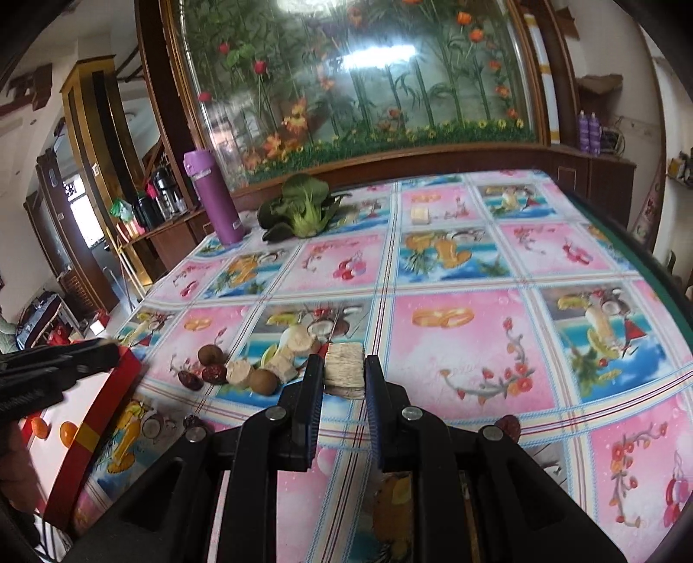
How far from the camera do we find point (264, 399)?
0.192 metres

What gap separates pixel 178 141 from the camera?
3.969 ft

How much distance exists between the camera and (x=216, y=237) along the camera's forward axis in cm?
57.2

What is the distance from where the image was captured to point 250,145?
122.2 cm

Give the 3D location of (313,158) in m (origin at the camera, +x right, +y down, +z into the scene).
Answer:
(-0.152, -0.679, 1.221)

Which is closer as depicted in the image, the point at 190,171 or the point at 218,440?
the point at 218,440

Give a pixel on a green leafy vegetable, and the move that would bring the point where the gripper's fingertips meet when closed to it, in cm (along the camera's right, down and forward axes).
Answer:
(302, 208), offset (-6.5, -17.0, 27.3)

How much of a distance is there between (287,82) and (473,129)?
936mm

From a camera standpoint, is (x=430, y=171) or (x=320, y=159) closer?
(x=430, y=171)

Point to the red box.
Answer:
(103,411)

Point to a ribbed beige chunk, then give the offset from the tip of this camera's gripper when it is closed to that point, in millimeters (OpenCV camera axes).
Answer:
[344, 368], offset (-1, -5, -20)

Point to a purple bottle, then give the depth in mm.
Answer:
(215, 195), 474 mm

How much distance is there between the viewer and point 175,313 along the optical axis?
0.351 meters

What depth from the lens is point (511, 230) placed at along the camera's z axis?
30.3 cm

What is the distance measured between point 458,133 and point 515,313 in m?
1.206

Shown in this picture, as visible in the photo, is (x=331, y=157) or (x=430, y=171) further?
(x=331, y=157)

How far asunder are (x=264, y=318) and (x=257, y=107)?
1.323 meters

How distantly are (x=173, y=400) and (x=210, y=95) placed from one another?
1.572m

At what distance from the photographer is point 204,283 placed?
406 millimetres

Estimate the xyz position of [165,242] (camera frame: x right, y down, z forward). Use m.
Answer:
(-1.128, -0.319, 1.401)

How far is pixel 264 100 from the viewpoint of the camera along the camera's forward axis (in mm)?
1058
